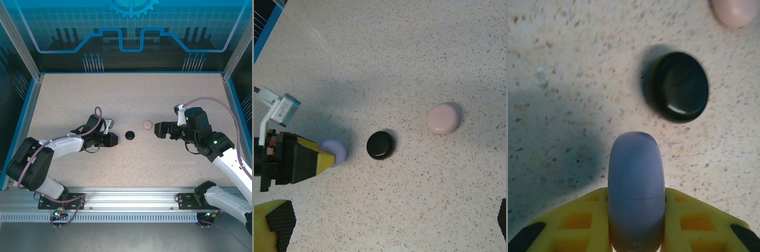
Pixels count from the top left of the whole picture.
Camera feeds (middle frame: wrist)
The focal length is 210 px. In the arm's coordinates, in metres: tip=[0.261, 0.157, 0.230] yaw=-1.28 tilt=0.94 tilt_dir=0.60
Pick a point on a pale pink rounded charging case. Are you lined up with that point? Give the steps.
Pale pink rounded charging case: at (443, 118)
Spot straight below the gripper: (460, 219)
Error right in the picture: about -0.004 m
Error up in the picture: about 0.141 m
Picture right, in the arm's axes = (cos(yaw), sin(yaw)) = (cos(-1.28), sin(-1.28)) = (0.287, -0.958)
Picture up, in the arm's axes = (-sin(yaw), cos(yaw)) = (0.958, 0.287)
Move = error right * picture right + error up * picture up = -0.004 * (0.287, -0.958) + 0.141 * (0.958, 0.287) = (0.134, 0.044) m
Target = tip + move = (0.261, 0.157) + (0.134, 0.044) = (0.395, 0.201) m
Length of the move = sqrt(0.134^2 + 0.044^2) = 0.141 m
Lined up (within 0.02 m)? 0.141 >= 0.02, so no
